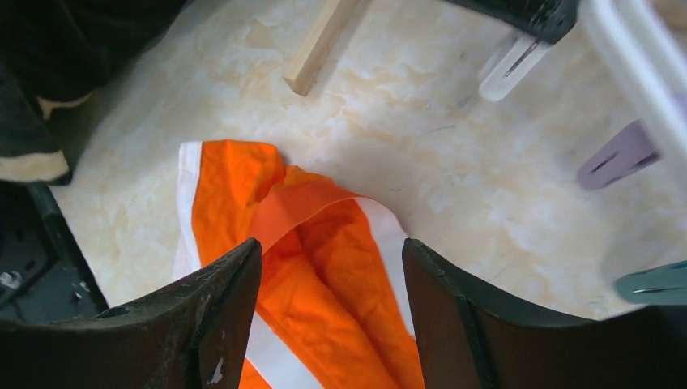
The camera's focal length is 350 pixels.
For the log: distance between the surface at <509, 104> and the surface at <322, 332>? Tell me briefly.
It comes to 20.0 cm.
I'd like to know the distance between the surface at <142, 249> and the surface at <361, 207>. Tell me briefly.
18.8 cm or so.
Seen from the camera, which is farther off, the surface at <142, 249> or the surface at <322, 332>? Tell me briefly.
That's the surface at <142, 249>.
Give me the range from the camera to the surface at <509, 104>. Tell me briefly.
It's about 24.5 cm away.
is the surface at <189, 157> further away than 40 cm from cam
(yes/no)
no
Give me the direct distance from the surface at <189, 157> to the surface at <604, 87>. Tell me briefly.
30.0 cm
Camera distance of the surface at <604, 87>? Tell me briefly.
About 23.2 cm from the camera.
